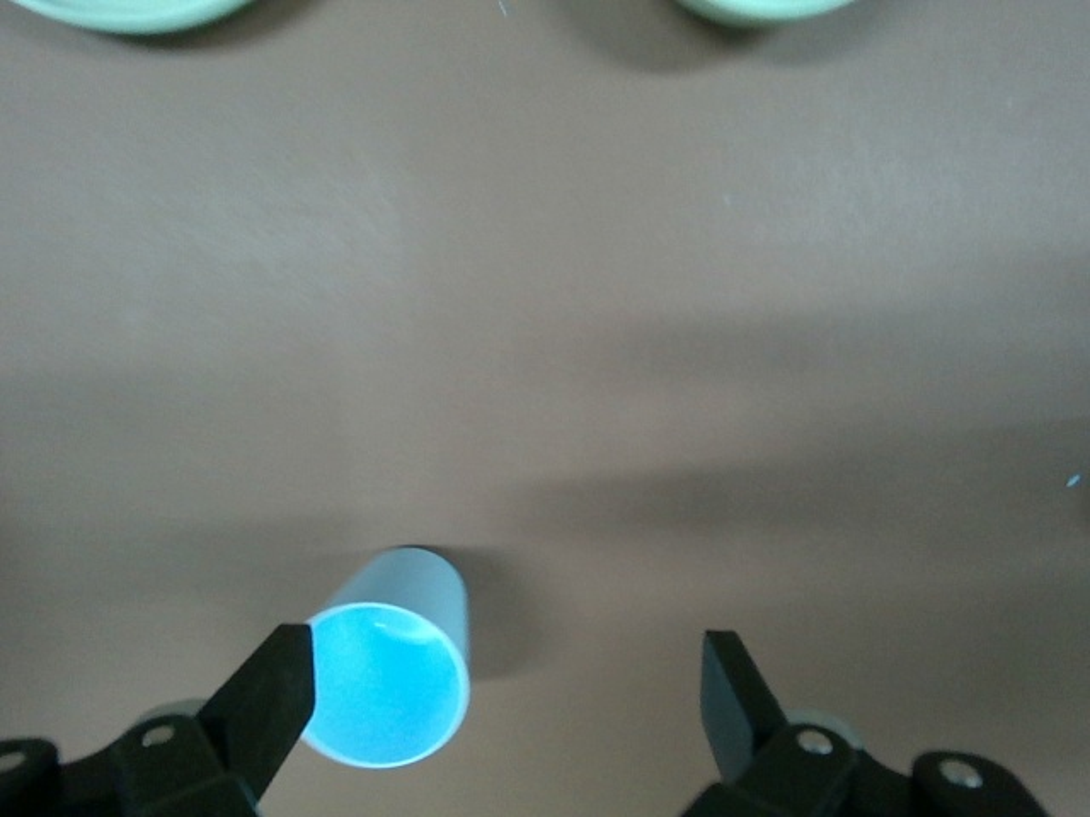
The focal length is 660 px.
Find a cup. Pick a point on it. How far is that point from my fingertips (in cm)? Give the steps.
Where the fingertips would meet: pixel (508, 665), depth ≈ 16.4 cm
Cup: pixel (392, 634), depth ≈ 35.1 cm
Ahead = object depth - fingertip depth = 35.1 - 16.4 = 18.7 cm
Right of the fingertips ≈ -7.4 cm
Down from the fingertips ≈ 5.4 cm
Distance = √(ahead² + right² + down²) = √(18.7² + (-7.4)² + 5.4²) = 20.8 cm
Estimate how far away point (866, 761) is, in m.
0.10
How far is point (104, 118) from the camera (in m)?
0.30
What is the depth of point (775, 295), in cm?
33.2
